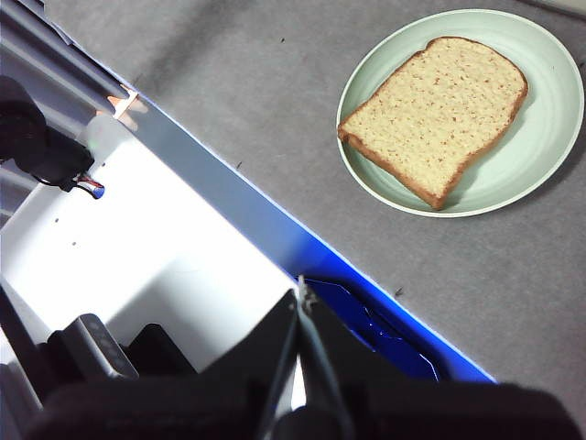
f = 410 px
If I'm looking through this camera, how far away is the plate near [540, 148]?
I'd say 0.339 m.
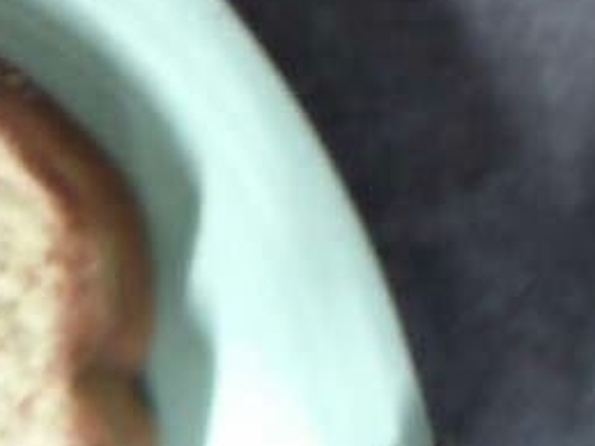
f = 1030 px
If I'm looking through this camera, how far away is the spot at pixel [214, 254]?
I'd say 0.143 m.
